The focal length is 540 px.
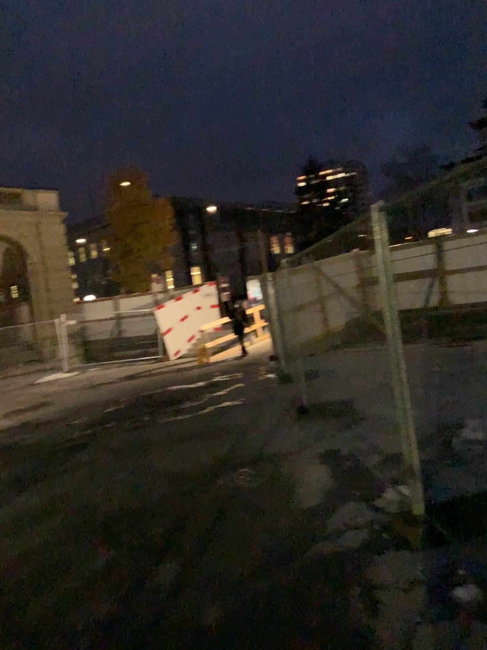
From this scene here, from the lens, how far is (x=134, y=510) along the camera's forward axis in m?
4.30

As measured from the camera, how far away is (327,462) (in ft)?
15.5

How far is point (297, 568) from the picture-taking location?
300 cm

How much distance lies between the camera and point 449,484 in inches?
110

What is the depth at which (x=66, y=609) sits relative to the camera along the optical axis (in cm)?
295

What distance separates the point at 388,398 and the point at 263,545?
1.28m

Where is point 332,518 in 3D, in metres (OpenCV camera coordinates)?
(0.60, 1.34, 3.61)

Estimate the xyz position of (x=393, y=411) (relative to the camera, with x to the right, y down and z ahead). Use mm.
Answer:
(975, 603, 3486)

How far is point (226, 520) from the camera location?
152 inches

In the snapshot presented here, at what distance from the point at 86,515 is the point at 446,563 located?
2.78 metres

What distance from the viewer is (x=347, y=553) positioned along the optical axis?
3.11 m

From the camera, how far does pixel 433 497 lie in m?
3.10

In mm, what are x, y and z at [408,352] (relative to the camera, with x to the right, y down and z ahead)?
(961, 203, 3123)

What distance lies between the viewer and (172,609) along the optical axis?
2793 mm
